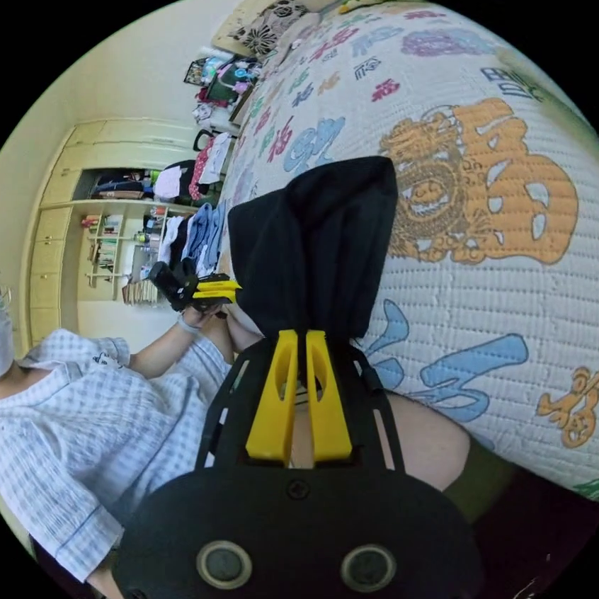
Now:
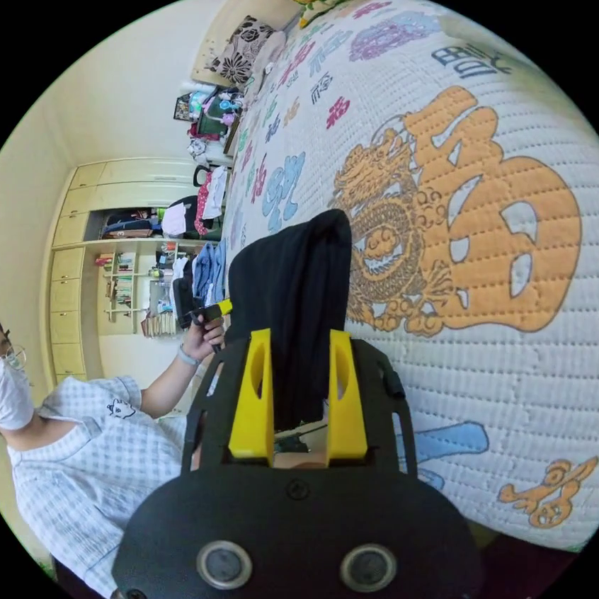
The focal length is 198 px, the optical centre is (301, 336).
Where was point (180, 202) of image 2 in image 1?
[176, 165]
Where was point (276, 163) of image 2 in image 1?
[306, 124]
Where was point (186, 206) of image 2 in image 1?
[182, 170]
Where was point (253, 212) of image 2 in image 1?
[270, 170]
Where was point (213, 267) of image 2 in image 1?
[209, 228]
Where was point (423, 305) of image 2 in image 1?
[467, 241]
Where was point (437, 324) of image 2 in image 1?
[480, 255]
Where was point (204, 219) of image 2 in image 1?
[200, 184]
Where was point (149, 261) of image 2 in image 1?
[135, 225]
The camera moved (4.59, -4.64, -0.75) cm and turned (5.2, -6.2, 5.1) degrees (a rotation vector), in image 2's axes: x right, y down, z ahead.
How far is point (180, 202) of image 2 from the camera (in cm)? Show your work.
In image 1: (176, 165)
Lens distortion: too large to triangulate
Estimated depth ≈ 150.6 cm
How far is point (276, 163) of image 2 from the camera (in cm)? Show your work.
In image 1: (306, 124)
Lens distortion: too large to triangulate
Estimated depth ≈ 26.2 cm
